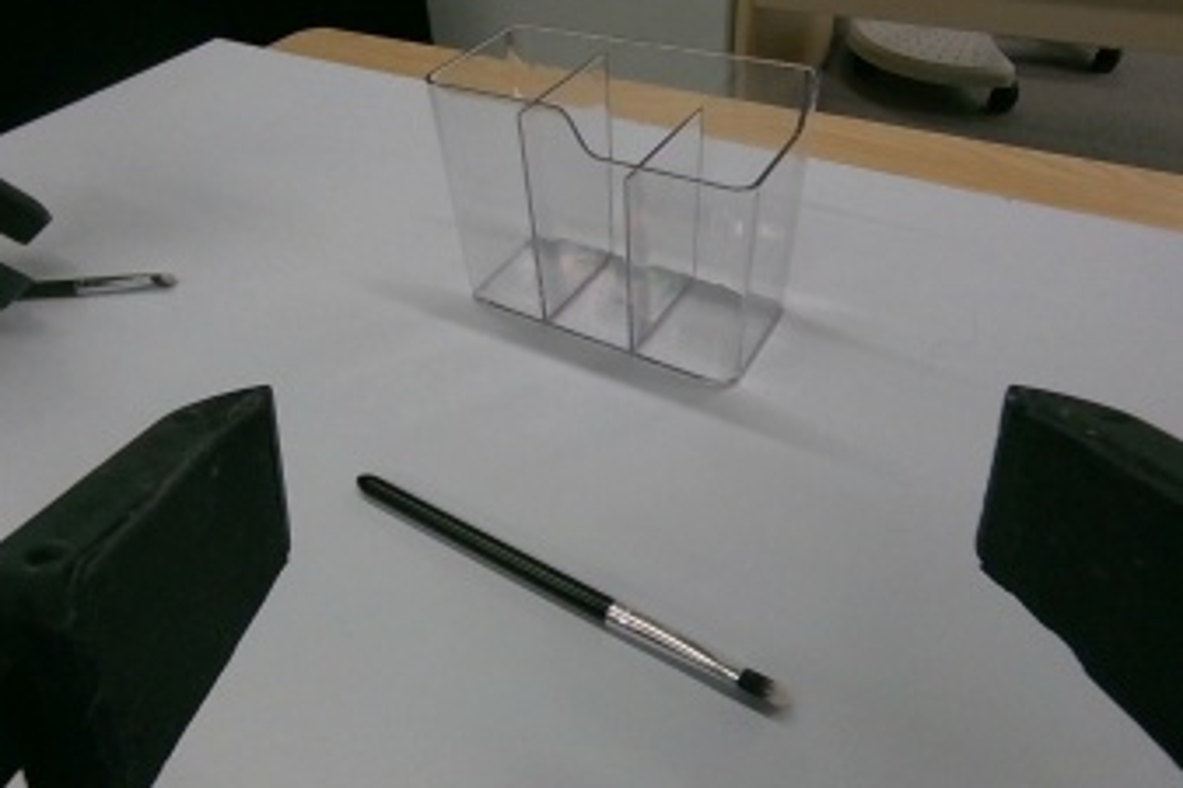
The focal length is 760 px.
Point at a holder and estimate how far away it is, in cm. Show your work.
Pixel: (575, 232)
Opposite edges: (586, 333), (629, 42)
Size in pixels = sqrt((629 - 586)^2 + (333 - 42)^2) = 294 px
True size ≈ 11.2 cm
Depth = focal length * true size / size in pixels = 760 * 11.2 / 294 = 29.0 cm
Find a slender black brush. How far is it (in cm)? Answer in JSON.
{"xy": [530, 569], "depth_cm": 23.4}
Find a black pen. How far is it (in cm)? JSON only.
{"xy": [113, 285], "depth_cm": 37.2}
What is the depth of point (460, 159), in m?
0.289
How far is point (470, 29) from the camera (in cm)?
171.5
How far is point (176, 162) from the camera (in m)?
0.472
